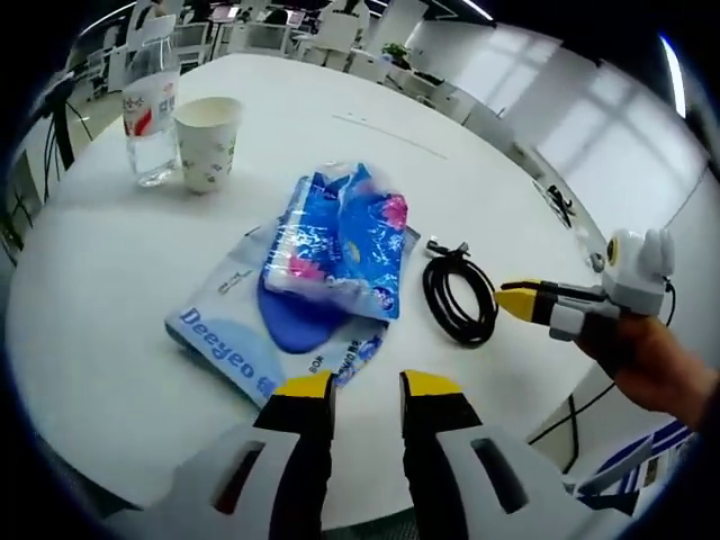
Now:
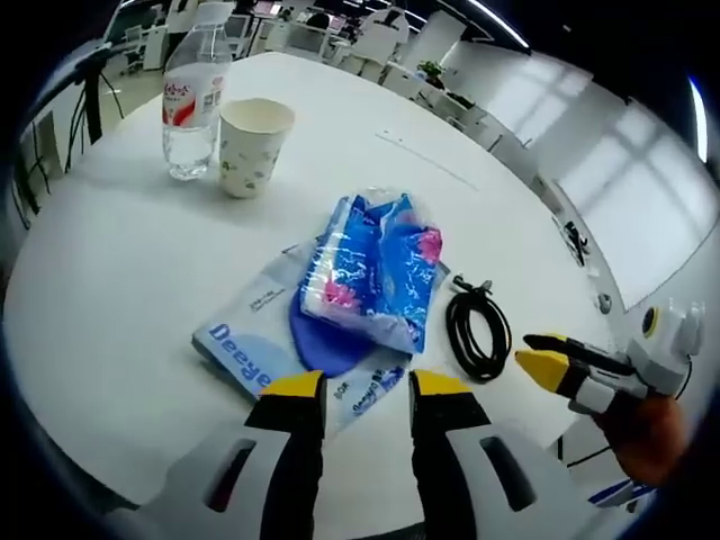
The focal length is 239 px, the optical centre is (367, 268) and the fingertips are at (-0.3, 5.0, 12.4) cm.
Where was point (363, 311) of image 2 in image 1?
[324, 279]
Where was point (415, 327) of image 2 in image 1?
[388, 294]
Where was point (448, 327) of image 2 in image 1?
[426, 294]
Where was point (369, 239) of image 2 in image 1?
[331, 212]
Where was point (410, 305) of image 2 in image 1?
[379, 272]
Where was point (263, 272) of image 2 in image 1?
[228, 256]
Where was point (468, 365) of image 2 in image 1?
[453, 329]
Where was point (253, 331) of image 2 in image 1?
[223, 313]
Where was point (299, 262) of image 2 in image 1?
[263, 243]
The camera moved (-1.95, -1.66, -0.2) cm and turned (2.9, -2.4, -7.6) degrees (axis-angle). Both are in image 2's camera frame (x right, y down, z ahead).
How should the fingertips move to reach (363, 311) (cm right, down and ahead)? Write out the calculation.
In image 1: (324, 279)
Lens distortion: small
Without the rotation = (324, 279) rotated by (-2.9, 2.4, 7.6) degrees = (332, 286)
Parallax in x = 332 − 363 = -31 px
Pixels from centre = 332 − 367 = -35 px
Depth = (focal length × move right − pixels from centre × move ahead) / parallax = (239 × (-1.95) − (-35) × (-0.2)) / (-31) = (-466.05 − 7) / (-31) = -473.05 / (-31) = 15.3 cm
Right of the camera = (x − centre x) × depth / focal length = (363 − 367) × 15.3 / 239 = -0.3 cm
Down from the camera = (y − centre y) × depth / focal length = (311 − 268) × 15.3 / 239 = 2.8 cm
From the fingertips = (right, down, depth) − fingertips = (-0.3, 2.8, 15.3) − (-0.3, 5.0, 12.4) = (0.0, -2.2, 2.9) cm
If I closed now, would that point be between the fingertips? no
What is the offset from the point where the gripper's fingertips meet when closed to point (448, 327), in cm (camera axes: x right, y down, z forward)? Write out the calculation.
In image 1: (426, 294)
Lens distortion: too large to triangulate
Depth ≈ 22.9 cm
Right of the camera ≈ 8.2 cm
Down from the camera ≈ 6.0 cm
From the fingertips = (right, down, depth) − fingertips = (8.2, 6.0, 22.9) − (-0.3, 5.0, 12.4) = (8.5, 1.0, 10.5) cm
If I closed now, would that point be between the fingertips? no
